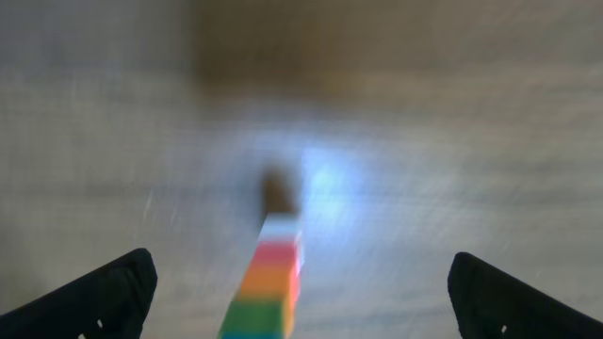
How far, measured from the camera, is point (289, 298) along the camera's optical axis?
0.157 m

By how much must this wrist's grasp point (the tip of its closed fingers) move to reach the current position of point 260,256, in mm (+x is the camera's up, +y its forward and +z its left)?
(-19, 82, 23)

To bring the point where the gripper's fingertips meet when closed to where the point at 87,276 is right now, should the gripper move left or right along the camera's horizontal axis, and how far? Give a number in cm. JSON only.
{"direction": "left", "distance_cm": 5.4}

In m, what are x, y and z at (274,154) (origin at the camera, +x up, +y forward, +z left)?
(0.012, 0.207, 0.017)

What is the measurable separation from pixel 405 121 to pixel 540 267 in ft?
0.502

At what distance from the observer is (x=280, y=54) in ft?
0.613

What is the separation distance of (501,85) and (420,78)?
1.95 inches

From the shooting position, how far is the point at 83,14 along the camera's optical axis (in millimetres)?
187

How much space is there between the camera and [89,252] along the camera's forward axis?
23.8 cm

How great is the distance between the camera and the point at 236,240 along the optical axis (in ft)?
0.750

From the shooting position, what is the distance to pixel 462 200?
0.211 meters

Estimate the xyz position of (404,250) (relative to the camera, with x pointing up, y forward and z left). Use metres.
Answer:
(-0.057, 0.225, -0.077)

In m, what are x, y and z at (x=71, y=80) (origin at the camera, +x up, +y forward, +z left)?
(0.060, 0.198, 0.148)

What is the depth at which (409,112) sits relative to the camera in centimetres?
19.4

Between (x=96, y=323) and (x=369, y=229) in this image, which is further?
(x=369, y=229)

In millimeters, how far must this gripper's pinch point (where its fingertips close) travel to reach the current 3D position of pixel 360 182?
120

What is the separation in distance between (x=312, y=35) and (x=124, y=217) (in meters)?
0.184

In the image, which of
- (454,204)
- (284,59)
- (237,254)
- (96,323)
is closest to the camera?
(96,323)

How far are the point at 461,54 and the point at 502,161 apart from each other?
0.248 ft

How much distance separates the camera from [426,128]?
0.646ft

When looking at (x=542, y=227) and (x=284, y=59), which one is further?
(x=542, y=227)

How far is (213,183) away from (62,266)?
0.483 ft

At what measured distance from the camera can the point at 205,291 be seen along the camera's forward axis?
244mm

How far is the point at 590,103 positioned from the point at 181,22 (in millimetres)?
254

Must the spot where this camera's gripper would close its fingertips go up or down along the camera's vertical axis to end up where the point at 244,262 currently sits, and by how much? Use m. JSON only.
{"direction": "down", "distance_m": 0.038}

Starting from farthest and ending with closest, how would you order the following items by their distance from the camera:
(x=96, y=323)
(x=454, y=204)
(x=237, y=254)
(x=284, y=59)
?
(x=237, y=254)
(x=454, y=204)
(x=284, y=59)
(x=96, y=323)
